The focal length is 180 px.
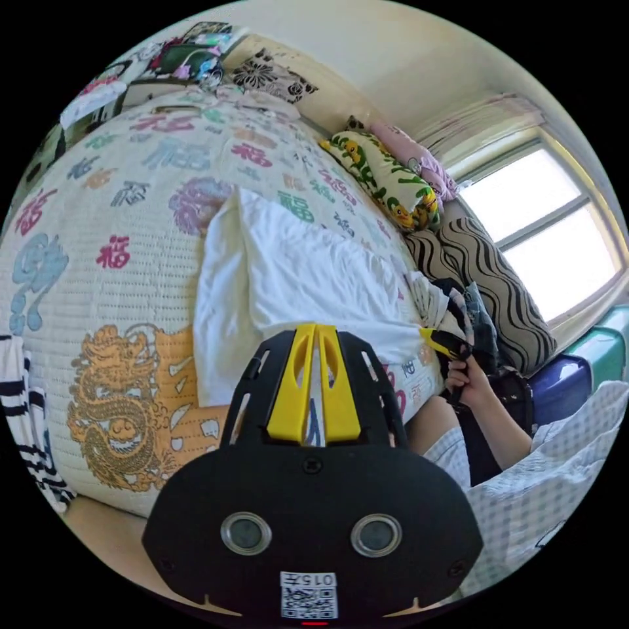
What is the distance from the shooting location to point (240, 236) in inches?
9.69

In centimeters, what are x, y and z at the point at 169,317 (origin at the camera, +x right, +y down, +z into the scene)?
(-15.8, -0.3, 15.7)

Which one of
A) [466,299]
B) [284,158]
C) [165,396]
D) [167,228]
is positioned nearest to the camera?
[165,396]

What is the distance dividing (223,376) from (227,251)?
0.17 metres

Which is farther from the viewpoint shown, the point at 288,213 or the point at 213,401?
the point at 288,213

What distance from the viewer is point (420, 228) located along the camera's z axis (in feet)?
3.54

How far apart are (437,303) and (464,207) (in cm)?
110.1

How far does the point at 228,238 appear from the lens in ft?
0.77

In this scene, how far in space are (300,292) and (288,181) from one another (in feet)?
1.15

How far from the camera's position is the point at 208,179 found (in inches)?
9.46

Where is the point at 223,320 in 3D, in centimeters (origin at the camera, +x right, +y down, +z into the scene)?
(-10.9, 0.0, 19.5)

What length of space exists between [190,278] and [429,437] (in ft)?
1.92

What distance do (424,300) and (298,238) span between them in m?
0.56

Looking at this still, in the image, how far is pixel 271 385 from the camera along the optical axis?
78 mm

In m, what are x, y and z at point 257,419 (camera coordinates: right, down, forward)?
(-0.024, 0.038, 0.064)

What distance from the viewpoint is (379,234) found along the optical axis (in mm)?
697

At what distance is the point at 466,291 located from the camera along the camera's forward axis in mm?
640

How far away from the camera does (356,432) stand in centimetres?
6.0

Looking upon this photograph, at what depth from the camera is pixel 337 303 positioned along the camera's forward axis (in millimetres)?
334

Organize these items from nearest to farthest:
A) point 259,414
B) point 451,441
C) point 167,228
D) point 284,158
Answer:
point 259,414
point 167,228
point 451,441
point 284,158

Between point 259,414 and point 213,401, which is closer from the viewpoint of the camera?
point 259,414

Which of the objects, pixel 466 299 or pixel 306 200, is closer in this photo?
pixel 306 200

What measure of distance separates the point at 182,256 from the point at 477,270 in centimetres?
124.3
